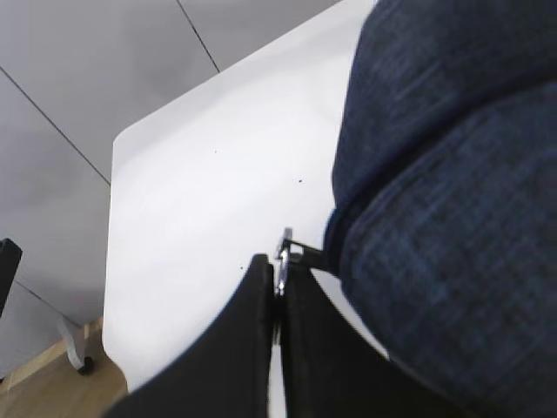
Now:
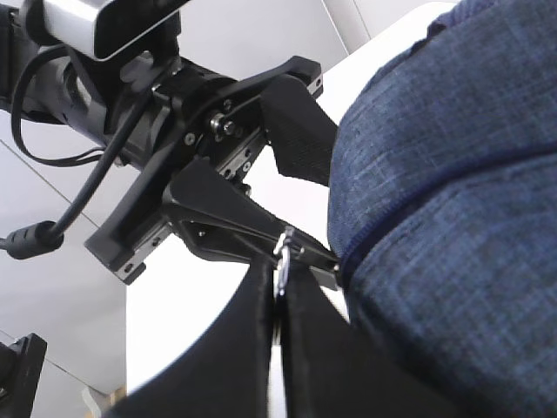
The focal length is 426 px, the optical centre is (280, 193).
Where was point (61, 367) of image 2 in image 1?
[35, 293]
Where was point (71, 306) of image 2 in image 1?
[51, 232]
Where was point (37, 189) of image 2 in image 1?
[22, 105]
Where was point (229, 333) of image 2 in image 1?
on the gripper
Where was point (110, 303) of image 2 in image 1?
[91, 234]
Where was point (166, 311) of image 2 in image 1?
[151, 229]
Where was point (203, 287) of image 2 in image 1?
[191, 209]
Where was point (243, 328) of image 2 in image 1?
on the gripper
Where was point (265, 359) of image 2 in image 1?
on the gripper
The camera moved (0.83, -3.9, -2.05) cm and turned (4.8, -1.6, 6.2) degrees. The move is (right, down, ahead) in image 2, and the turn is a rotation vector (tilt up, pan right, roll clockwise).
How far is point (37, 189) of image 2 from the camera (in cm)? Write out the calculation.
Same point in image 1: (22, 105)
Lens distortion: small
Without the rotation = (22, 105) rotated by (-4.8, 1.6, -6.2) degrees = (35, 170)
Parallax in y = 170 − 189 = -19 px
Pixels from centre = 170 − 193 = -23 px
Depth = (focal length × move down − pixels from centre × move ahead) / parallax = (426 × (-3.9) − (-23) × (-2.05)) / (-19) = (-1661.4 − 47.15) / (-19) = -1708.55 / (-19) = 89.9 cm
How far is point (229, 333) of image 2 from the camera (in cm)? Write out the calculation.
Same point in image 1: it moves with the camera, so can't triangulate
Depth by eye ≈ 7.9 cm
